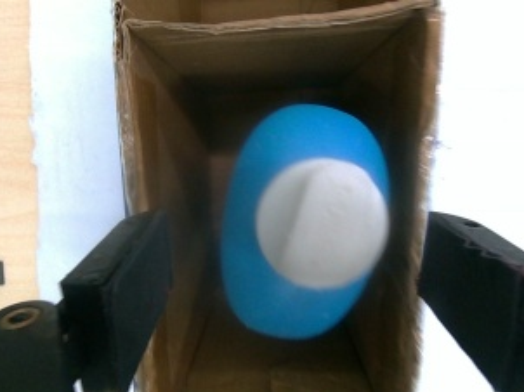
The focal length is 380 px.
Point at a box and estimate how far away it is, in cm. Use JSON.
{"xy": [222, 59], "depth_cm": 15.6}
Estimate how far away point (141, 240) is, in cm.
8.2
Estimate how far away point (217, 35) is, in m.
0.118
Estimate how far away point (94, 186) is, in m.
0.296
